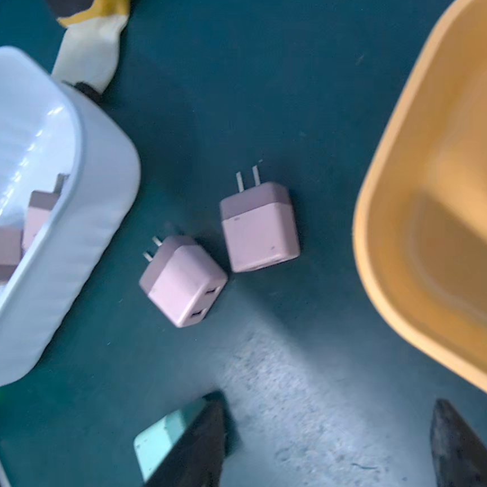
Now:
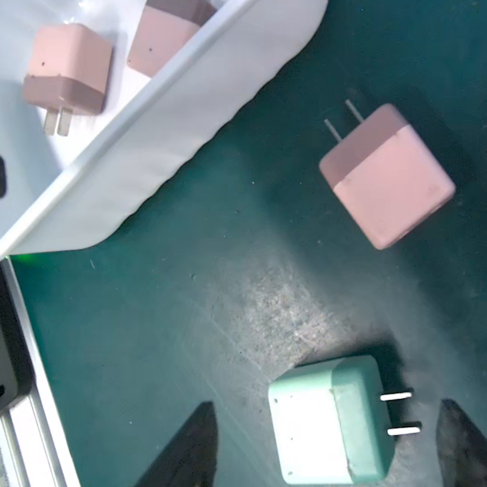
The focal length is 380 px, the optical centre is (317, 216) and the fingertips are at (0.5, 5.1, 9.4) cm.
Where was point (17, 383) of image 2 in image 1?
out of view
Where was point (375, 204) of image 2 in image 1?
[172, 299]
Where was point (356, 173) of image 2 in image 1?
[159, 282]
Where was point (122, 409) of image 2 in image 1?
out of view
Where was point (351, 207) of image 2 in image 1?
[160, 304]
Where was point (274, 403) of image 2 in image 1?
[137, 449]
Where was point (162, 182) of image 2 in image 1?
[62, 317]
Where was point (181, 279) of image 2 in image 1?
[88, 382]
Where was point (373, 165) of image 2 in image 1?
[166, 276]
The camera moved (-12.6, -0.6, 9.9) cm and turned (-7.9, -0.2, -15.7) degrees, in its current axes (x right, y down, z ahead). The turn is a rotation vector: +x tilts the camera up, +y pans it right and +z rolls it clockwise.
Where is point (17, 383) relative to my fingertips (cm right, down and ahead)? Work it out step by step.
Match in image 1: out of view, so can't triangulate
Depth ≈ 23.8 cm
Right of the camera ≈ -18.8 cm
Down from the camera ≈ 9.8 cm
Offset = (right, down, depth) − fingertips = (-18.8, 9.8, 23.8) − (0.5, 5.1, 9.4) = (-19.3, 4.7, 14.4) cm
Between the fingers? no
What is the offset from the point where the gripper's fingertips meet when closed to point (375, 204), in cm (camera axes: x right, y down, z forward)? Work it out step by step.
Match in image 1: (172, 299)
Lens distortion: small
Without the rotation = (172, 299) rotated by (7.9, 0.2, 15.7) degrees = (166, 205)
Shift in x = 166 − 375 = -209 px
Pixels from centre = 166 − 317 = -151 px
Depth = (focal length × move right − pixels from centre × move ahead) / shift = (380 × (-12.6) − (-151) × 9.9) / (-209) = (-4788 − (-1494.9)) / (-209) = -3293.1 / (-209) = 15.8 cm
Right of the camera = (x − centre x) × depth / focal length = (375 − 317) × 15.8 / 380 = 2.4 cm
Down from the camera = (y − centre y) × depth / focal length = (204 − 216) × 15.8 / 380 = -0.5 cm
Offset = (right, down, depth) − fingertips = (2.4, -0.5, 15.8) − (0.5, 5.1, 9.4) = (1.9, -5.6, 6.4) cm
Between the fingers? no
